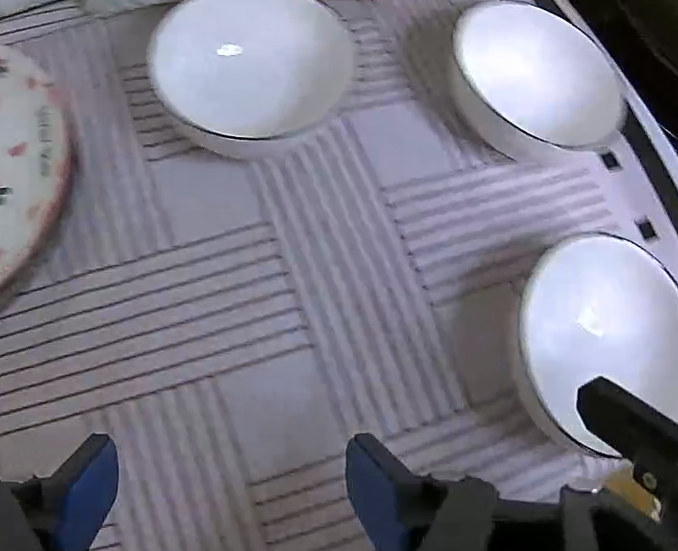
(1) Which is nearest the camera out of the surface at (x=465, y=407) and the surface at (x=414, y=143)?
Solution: surface at (x=465, y=407)
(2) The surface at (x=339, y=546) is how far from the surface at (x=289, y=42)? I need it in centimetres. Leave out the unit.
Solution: 29.1
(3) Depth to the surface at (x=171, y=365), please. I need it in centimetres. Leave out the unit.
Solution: 32.4
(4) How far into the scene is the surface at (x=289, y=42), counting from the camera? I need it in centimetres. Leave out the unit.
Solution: 37.3
